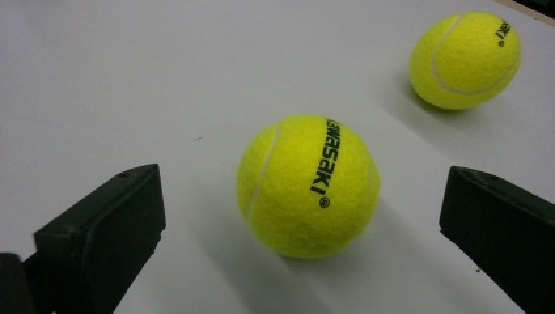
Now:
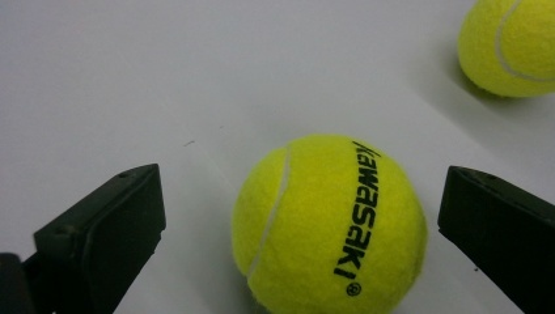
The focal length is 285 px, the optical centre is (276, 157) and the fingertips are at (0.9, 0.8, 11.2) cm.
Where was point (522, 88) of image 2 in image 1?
[456, 100]
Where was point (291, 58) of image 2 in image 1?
[280, 77]
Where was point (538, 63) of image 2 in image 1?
[461, 80]
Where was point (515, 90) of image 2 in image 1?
[451, 102]
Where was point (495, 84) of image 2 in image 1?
[436, 98]
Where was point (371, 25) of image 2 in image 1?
[342, 57]
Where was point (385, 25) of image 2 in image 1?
[354, 58]
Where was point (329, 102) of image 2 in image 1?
[311, 111]
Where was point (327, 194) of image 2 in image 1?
[305, 140]
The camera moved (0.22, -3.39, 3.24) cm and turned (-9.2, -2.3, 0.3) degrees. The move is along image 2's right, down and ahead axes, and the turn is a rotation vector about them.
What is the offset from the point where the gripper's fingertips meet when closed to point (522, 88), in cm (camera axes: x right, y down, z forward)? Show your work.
Match in image 1: (456, 100)
Lens distortion: small
Without the rotation = (456, 100) rotated by (9.2, 2.3, -0.3) degrees = (481, 47)
Disparity in x = 481 - 522 = -41 px
Pixels from centre = 481 - 276 = 205 px
Depth = (focal length * move right - pixels from centre * move ahead) / disparity = (285 * 0.22 - 205 * 3.24) / (-41) = (62.7 - 664.2) / (-41) = -601.5 / (-41) = 14.7 cm
Right of the camera ~ 12.9 cm
Down from the camera ~ -3.6 cm
Offset = (right, down, depth) - fingertips = (12.9, -3.6, 14.7) - (0.9, 0.8, 11.2) = (12.0, -4.4, 3.5) cm
Is that point where the fingertips would close? no
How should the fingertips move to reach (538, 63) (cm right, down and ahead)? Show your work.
Match in image 1: (461, 80)
Lens distortion: small
Without the rotation = (461, 80) rotated by (9.2, 2.3, -0.3) degrees = (489, 24)
Disparity in x = 489 - 538 = -49 px
Pixels from centre = 489 - 276 = 213 px
Depth = (focal length * move right - pixels from centre * move ahead) / disparity = (285 * 0.22 - 213 * 3.24) / (-49) = (62.7 - 690.12) / (-49) = -627.42 / (-49) = 12.8 cm
Right of the camera ~ 11.9 cm
Down from the camera ~ -4.3 cm
Offset = (right, down, depth) - fingertips = (11.9, -4.3, 12.8) - (0.9, 0.8, 11.2) = (11.0, -5.1, 1.6) cm
Is that point where the fingertips would close? no
